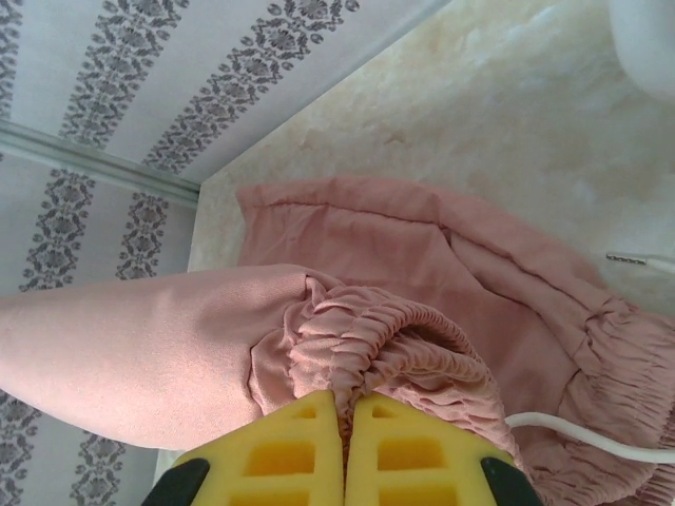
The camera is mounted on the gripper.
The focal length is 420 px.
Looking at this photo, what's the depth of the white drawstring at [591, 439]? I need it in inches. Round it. 8
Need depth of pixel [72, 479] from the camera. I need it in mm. 650
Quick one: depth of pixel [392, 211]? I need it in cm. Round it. 34
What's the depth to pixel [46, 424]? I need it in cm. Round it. 64
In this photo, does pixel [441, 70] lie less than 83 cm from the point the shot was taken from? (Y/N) Y
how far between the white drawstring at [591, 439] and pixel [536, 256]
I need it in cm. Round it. 10
